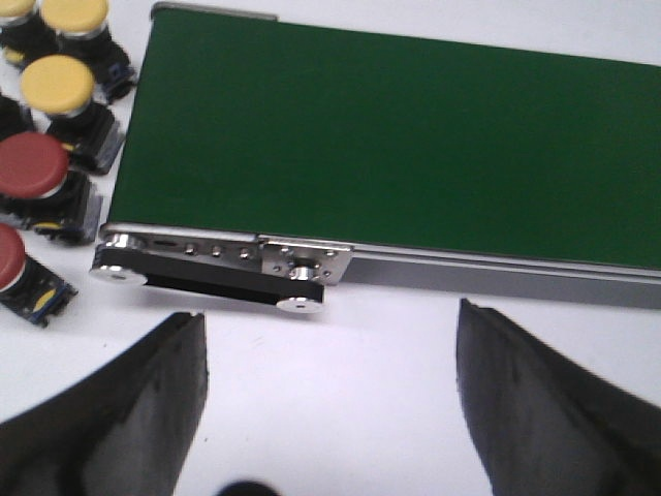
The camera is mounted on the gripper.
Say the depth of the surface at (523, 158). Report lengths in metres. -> 0.303 m.
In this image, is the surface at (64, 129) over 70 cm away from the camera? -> Nope.
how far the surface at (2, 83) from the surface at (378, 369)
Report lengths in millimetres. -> 334 mm.
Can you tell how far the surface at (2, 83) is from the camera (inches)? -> 14.5 in.
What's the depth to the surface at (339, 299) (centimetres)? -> 33.0 cm.
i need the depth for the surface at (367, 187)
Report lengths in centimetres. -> 28.4 cm.
